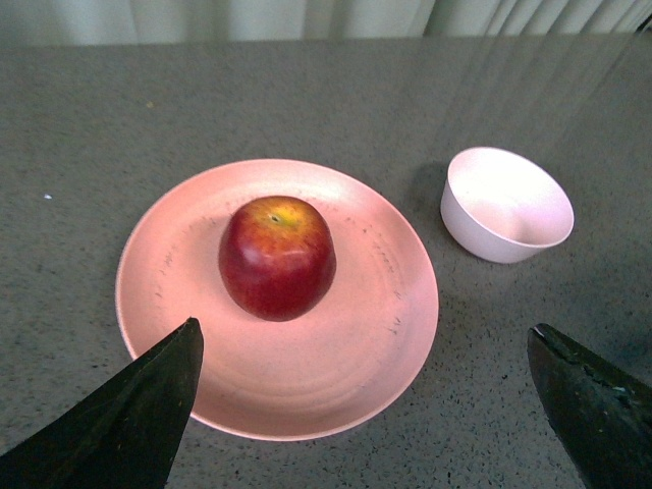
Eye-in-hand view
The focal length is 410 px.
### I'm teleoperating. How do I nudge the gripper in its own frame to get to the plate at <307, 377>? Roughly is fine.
1 in left, 5 in down and 4 in forward

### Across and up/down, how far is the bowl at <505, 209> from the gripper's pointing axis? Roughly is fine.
7 in right and 4 in down

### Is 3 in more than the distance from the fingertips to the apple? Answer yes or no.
no

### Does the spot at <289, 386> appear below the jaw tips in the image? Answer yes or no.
yes

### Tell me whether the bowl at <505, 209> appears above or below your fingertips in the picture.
above

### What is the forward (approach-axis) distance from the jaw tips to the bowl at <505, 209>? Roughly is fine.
12 in

